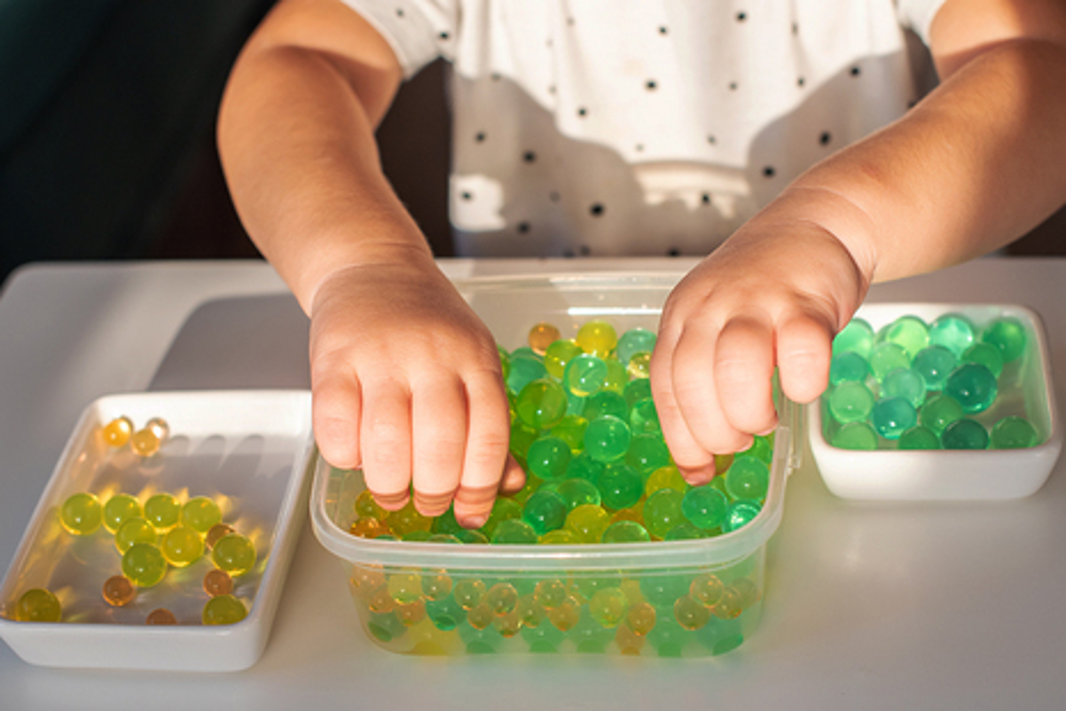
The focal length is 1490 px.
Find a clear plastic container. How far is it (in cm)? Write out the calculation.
Position in the image: (555, 565)
Opposite edges: (349, 579), (785, 482)
Span in pixels = √((785 − 349)² + (579 − 482)²) = 447 px
Actual span ≈ 14.1 cm
Depth = focal length × actual span / span in pixels = 1490 × 14.1 / 447 = 47.0 cm
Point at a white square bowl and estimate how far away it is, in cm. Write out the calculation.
Position in the image: (952, 462)
Opposite edges: (828, 487), (1051, 384)
Span in pixels = √((1051 − 828)² + (487 − 384)²) = 246 px
Actual span ≈ 8.4 cm
Depth = focal length × actual span / span in pixels = 1490 × 8.4 / 246 = 50.9 cm
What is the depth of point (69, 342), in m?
0.653
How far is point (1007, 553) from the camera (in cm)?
50.5
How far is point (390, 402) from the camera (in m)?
0.465
